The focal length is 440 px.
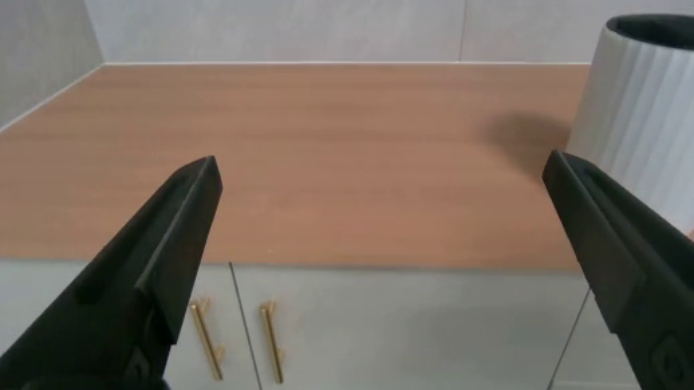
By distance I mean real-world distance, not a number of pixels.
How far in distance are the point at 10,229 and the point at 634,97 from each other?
65.6 centimetres

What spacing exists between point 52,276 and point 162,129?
0.939 ft

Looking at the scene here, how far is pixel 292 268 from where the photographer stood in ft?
1.48

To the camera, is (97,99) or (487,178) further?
(97,99)

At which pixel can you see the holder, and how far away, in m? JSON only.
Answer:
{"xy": [675, 115], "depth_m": 0.376}

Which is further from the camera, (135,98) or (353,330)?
(135,98)

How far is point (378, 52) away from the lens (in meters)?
0.93

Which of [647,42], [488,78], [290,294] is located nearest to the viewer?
[647,42]

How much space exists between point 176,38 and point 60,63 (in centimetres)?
22.1

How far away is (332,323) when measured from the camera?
51.1 centimetres

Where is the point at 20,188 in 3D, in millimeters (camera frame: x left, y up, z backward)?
(415, 9, -555)

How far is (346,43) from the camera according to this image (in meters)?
0.92

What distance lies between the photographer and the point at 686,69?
1.166ft

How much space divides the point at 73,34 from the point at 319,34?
1.589ft

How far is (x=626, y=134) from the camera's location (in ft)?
1.34

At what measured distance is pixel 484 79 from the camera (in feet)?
2.79

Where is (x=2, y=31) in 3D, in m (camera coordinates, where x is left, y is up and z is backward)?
(0.559, 0.265, -0.704)

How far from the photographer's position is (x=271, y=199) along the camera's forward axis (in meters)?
0.53
